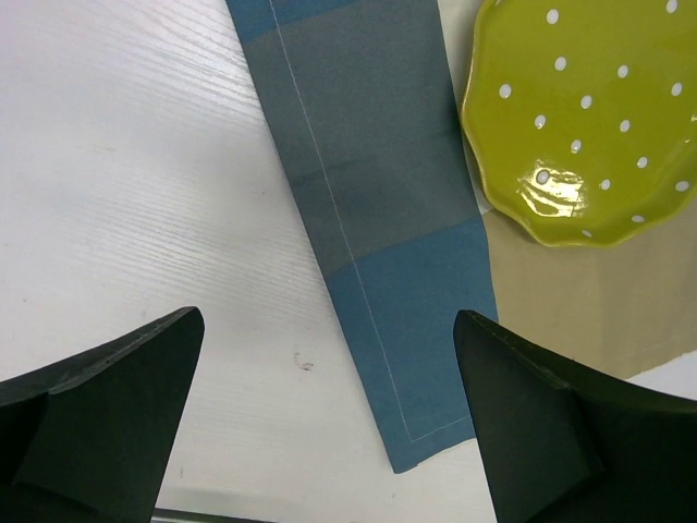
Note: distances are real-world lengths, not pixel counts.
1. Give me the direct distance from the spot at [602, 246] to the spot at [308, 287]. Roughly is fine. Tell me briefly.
roughly 193 millimetres
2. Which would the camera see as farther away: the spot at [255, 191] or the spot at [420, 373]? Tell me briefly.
The spot at [420, 373] is the more distant one.
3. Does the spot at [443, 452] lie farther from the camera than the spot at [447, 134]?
Yes
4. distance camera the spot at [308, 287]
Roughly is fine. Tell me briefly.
Close to 271 millimetres.
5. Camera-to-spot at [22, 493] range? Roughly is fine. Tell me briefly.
Its depth is about 68 millimetres.
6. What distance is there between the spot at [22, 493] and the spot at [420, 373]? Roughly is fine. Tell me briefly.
My estimate is 263 millimetres.
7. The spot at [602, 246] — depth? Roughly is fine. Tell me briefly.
276 millimetres, roughly.
